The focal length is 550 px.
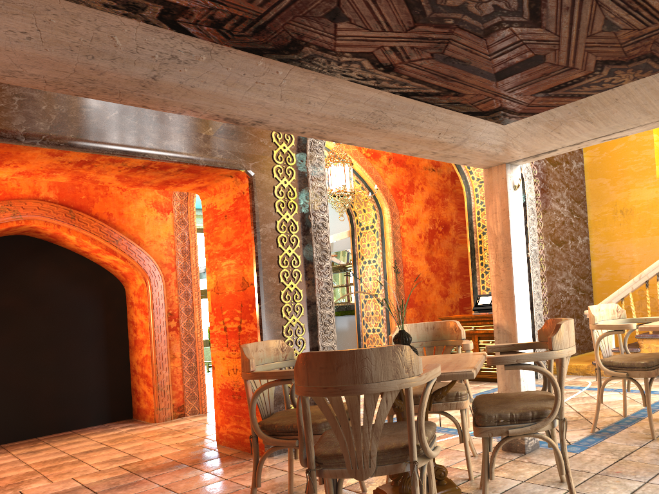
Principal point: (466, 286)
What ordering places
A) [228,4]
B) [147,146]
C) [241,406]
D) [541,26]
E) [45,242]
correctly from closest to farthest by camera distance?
1. [228,4]
2. [541,26]
3. [147,146]
4. [241,406]
5. [45,242]

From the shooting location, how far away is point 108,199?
23.4 ft

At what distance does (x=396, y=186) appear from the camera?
10.8 m

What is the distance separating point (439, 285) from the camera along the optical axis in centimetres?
1158

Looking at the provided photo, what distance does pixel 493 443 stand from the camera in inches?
197

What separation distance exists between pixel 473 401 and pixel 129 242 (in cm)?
591

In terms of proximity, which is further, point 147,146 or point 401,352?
point 147,146

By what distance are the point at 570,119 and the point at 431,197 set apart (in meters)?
7.98

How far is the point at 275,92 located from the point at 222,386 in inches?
154

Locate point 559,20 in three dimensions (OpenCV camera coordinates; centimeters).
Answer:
(41, -118, 243)

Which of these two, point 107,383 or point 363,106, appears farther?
point 107,383

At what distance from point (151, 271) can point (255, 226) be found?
3.16 meters

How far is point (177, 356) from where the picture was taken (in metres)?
7.64

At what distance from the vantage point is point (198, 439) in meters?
6.21

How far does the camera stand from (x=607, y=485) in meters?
3.73

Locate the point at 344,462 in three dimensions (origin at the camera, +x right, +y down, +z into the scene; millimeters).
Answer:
(-557, 863, 2679)

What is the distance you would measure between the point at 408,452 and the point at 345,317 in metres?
10.1

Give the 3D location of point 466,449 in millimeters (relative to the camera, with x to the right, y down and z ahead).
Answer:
(56, 1224, 4114)

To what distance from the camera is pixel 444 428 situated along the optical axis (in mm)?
5765

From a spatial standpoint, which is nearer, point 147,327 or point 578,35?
point 578,35

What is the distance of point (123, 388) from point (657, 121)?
25.6ft

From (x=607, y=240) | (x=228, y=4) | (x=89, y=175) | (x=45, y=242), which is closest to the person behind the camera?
(x=228, y=4)

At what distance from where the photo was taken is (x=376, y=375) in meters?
2.58
